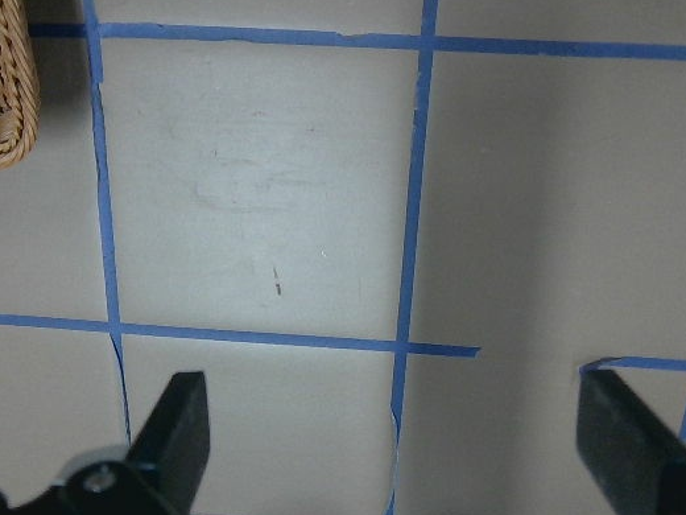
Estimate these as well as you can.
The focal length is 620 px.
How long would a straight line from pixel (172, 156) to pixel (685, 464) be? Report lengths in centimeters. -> 42.2 centimeters
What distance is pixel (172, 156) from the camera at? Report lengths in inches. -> 18.4 inches
